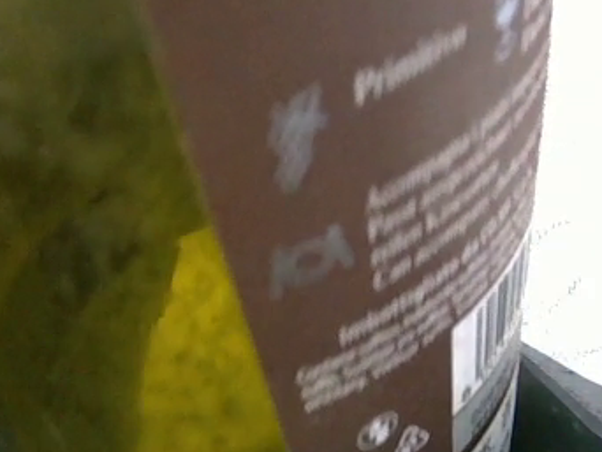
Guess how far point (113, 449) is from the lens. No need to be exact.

Around 68 millimeters.

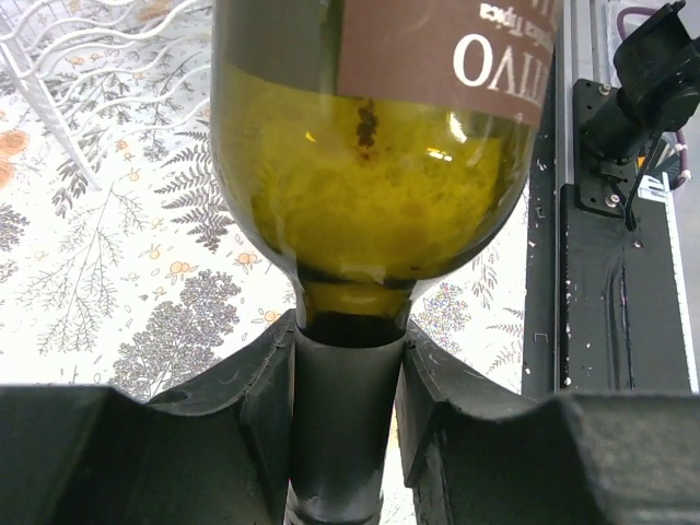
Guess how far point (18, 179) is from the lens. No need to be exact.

Around 397 millimeters.

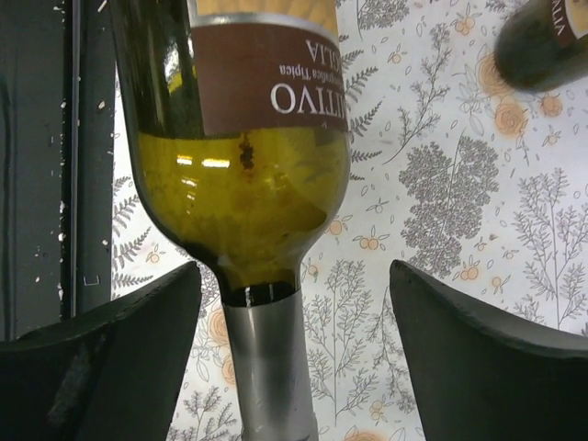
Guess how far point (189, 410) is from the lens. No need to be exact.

Around 327 millimeters.

